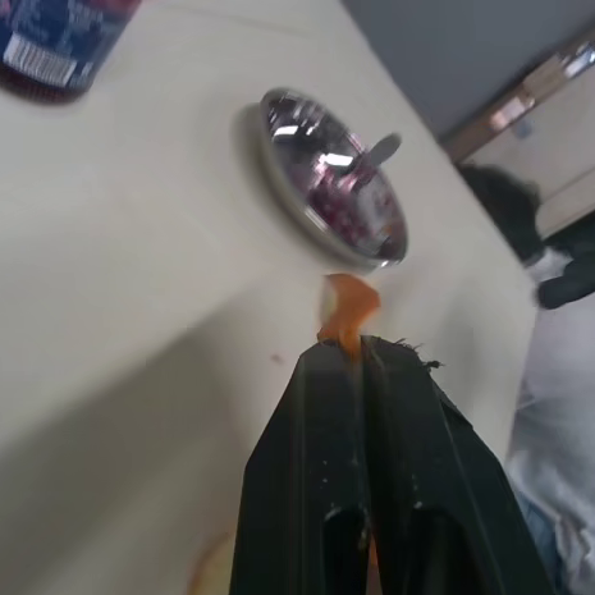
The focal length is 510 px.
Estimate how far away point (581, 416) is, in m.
0.755
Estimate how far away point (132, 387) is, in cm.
17.6
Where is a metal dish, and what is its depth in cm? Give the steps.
Position in the image: (339, 197)
Edge pixels: (260, 112), (403, 255)
Size in the image = √((403 − 260)² + (255 − 112)²) = 202 px
Physical size ≈ 13.4 cm
Distance from the camera = focal length × physical size ÷ size in the image = 510 × 13.4 ÷ 202 = 33.8 cm
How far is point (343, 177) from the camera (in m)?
0.379
